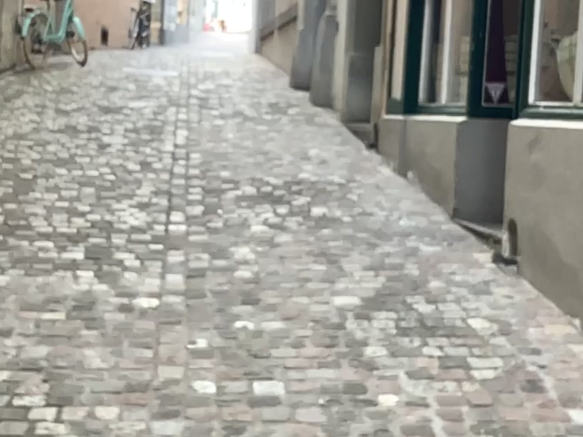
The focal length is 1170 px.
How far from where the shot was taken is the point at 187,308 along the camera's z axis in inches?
174

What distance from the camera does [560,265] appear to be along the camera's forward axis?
4.57m

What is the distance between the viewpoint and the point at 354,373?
3797mm

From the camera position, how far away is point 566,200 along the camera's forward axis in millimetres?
4511

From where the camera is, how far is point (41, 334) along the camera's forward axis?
4.04 m

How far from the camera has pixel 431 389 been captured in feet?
12.1

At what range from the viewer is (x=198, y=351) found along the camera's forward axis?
155 inches

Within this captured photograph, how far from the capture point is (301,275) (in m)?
4.93
